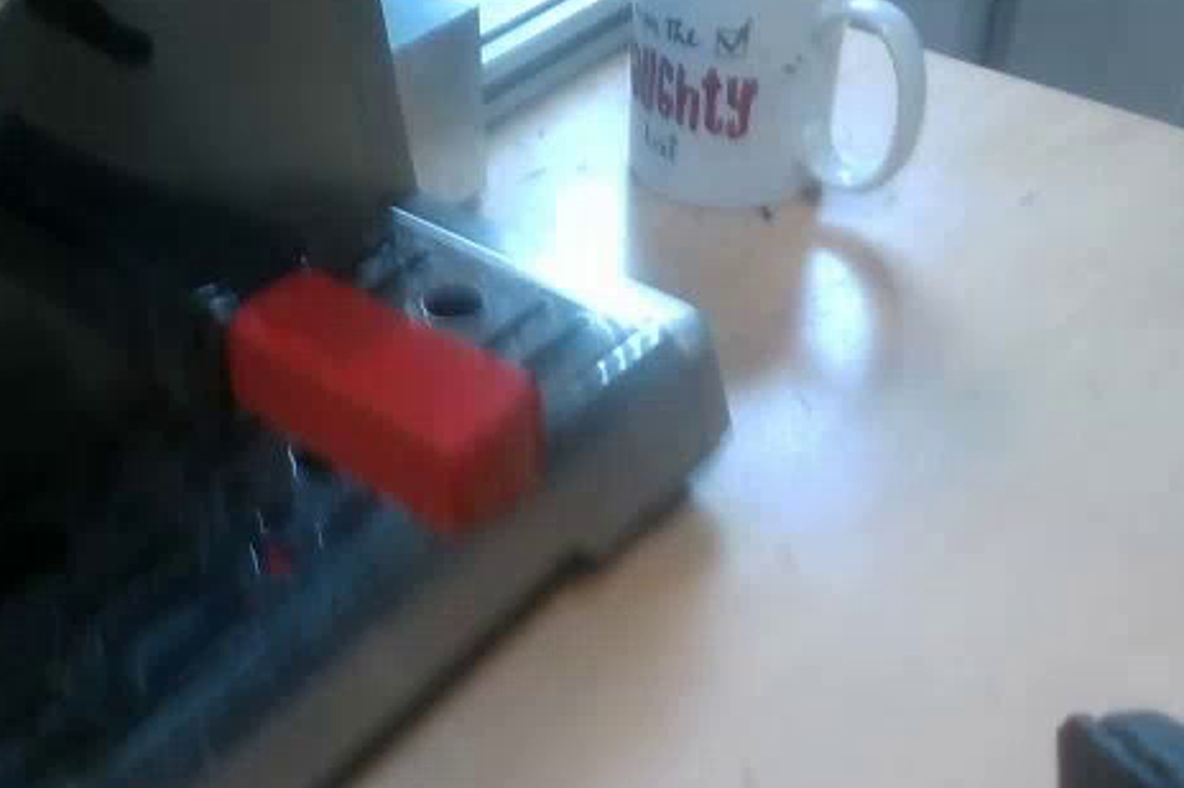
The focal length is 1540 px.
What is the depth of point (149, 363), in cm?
24.5
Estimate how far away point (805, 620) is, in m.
0.445
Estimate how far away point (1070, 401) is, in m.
0.515
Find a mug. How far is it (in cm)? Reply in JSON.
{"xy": [743, 6], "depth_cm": 56.0}
